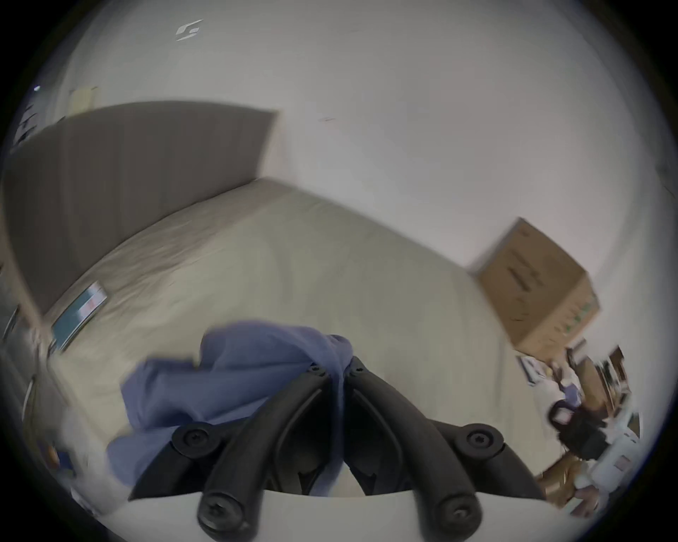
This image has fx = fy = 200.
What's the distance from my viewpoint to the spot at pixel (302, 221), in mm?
It's about 736 millimetres away.
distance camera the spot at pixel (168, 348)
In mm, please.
Depth: 236 millimetres.
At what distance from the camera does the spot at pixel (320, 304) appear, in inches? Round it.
Roughly 18 inches.
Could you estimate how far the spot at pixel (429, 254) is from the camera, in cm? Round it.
101 centimetres or so.
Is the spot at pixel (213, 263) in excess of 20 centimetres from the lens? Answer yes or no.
Yes.
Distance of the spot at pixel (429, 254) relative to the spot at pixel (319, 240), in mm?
It comes to 655 millimetres.
